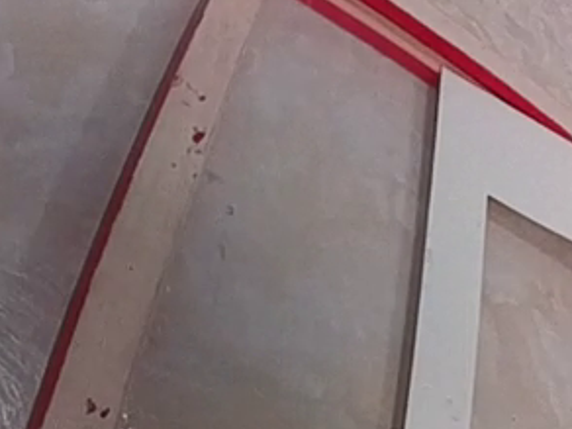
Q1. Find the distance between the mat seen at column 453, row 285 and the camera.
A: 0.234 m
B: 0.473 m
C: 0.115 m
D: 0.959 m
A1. A

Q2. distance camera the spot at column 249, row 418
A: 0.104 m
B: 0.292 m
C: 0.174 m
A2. C

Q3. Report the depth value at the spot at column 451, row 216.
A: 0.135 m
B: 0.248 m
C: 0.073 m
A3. B

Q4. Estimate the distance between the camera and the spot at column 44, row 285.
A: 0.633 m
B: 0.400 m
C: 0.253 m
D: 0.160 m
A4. D

